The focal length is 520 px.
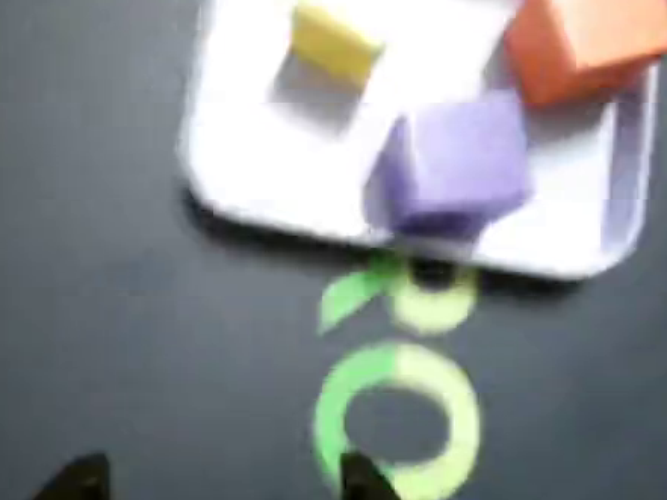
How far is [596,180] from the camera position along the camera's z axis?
0.159m

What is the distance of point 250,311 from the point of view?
0.139 metres

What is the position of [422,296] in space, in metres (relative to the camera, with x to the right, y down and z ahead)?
(0.024, 0.013, 0.148)

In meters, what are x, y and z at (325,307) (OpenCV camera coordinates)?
(-0.002, 0.016, 0.143)

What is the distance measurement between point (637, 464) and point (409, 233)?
8.8 cm

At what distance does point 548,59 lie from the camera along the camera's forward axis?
0.146 metres

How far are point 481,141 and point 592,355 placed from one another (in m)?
0.068

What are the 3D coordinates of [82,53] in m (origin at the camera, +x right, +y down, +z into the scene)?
(-0.069, -0.054, 0.138)

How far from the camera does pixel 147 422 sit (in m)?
0.130

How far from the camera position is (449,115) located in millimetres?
129

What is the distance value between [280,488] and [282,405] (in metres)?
0.022

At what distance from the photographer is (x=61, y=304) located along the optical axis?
129 millimetres

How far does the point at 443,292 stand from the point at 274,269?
0.047m

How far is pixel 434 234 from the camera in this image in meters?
0.144

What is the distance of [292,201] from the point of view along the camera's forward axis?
144 millimetres

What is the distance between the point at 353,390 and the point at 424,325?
0.026 metres

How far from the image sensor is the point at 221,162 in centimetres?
14.2

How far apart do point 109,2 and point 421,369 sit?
133 mm
